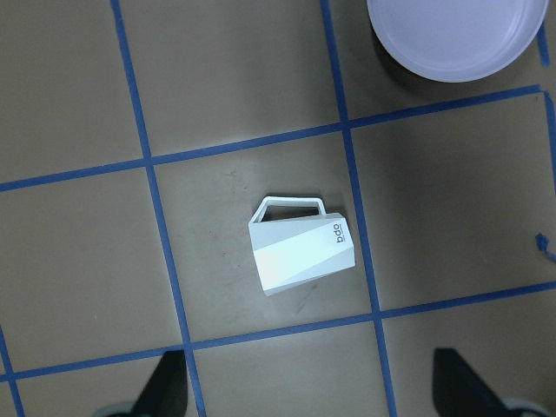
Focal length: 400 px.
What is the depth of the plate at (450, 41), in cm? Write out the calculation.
Physical size: about 16.4 cm
Edge pixels: (380, 41), (531, 41)
Size in pixels = 531 - 380 = 151 px
Depth = focal length * physical size / size in pixels = 400 * 16.4 / 151 = 43.4 cm
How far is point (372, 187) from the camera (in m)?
0.49
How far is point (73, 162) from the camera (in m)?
0.49
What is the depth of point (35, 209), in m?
0.49
